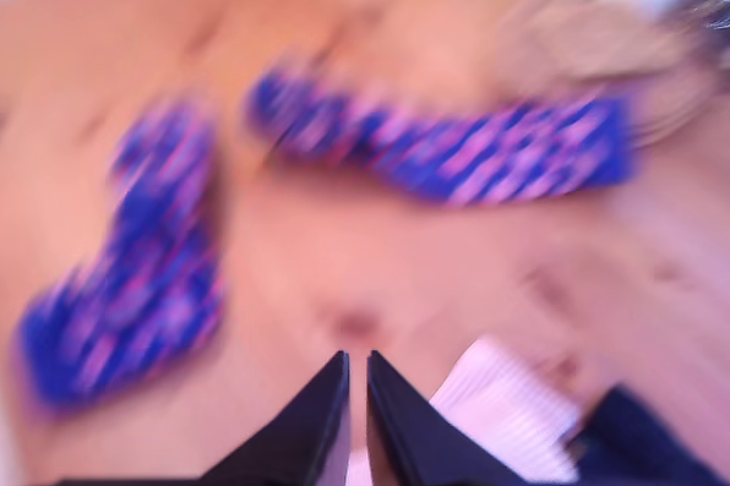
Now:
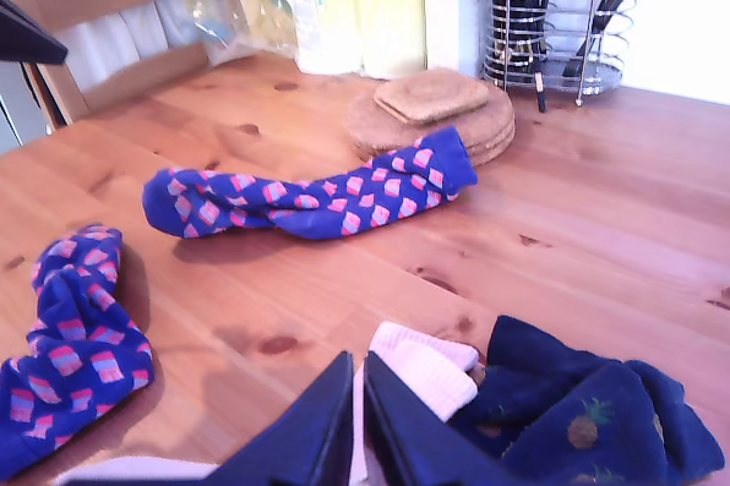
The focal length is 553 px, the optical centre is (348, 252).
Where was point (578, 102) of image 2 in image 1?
out of view
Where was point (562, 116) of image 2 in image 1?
out of view
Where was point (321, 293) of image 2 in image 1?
[416, 271]
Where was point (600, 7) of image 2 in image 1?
out of view
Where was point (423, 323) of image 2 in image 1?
[522, 348]
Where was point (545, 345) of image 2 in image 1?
[663, 443]
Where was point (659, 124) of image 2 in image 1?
out of view
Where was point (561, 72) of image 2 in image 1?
out of view
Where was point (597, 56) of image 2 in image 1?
out of view
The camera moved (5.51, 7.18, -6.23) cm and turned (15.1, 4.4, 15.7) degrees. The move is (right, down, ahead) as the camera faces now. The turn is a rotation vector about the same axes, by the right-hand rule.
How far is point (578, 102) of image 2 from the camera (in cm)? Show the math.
Same point in image 1: out of view, so can't triangulate
Depth by eye ≈ 64.0 cm
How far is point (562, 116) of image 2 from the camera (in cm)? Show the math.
Same point in image 1: out of view, so can't triangulate
Depth by eye ≈ 62.7 cm
